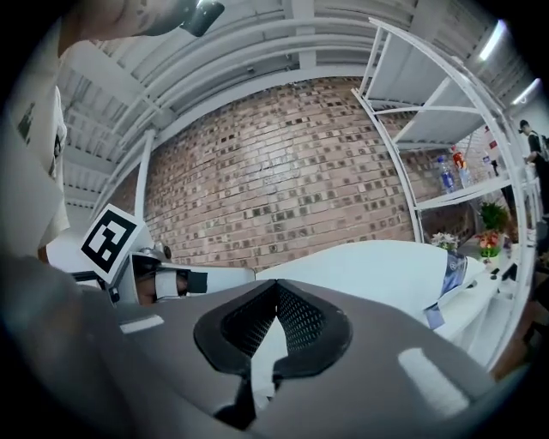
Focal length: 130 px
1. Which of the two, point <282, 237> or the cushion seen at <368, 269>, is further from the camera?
point <282, 237>
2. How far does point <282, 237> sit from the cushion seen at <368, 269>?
0.567m
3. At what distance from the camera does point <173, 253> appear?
0.924m
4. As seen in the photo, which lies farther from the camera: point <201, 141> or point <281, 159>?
point <201, 141>
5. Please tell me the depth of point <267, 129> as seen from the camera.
0.862m
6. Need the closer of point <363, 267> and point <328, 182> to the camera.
point <363, 267>
